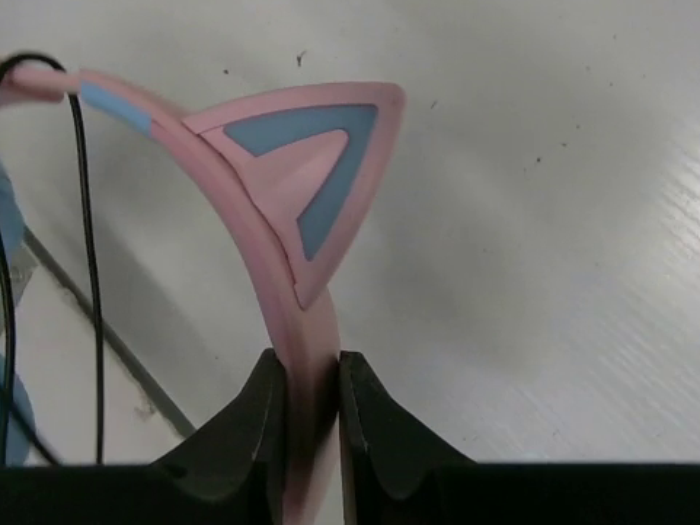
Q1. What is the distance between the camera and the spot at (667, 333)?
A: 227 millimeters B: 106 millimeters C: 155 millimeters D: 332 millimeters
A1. A

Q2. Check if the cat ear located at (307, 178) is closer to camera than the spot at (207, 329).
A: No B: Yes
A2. B

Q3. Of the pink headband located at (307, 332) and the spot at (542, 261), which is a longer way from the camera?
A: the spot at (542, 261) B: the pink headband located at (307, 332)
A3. A

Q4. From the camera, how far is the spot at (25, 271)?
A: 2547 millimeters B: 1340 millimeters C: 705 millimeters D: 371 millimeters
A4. D

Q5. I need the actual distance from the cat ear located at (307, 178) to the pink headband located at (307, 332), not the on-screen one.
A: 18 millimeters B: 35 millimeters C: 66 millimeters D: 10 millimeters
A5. B

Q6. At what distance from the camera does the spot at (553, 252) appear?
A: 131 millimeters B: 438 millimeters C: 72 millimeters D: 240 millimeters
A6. D

